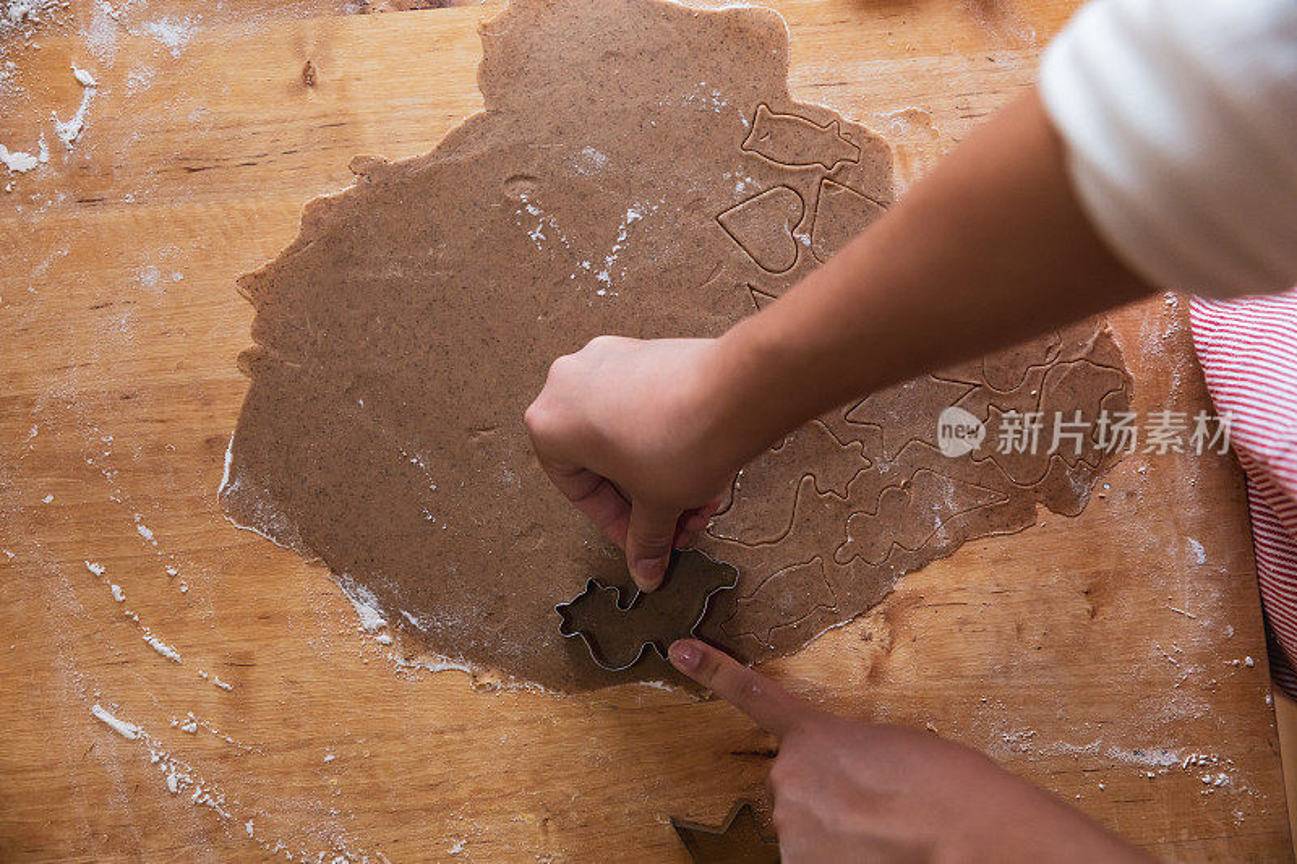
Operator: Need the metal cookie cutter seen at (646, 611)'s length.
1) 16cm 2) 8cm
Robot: 2
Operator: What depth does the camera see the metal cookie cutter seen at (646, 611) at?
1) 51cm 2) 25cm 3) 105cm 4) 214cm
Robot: 1
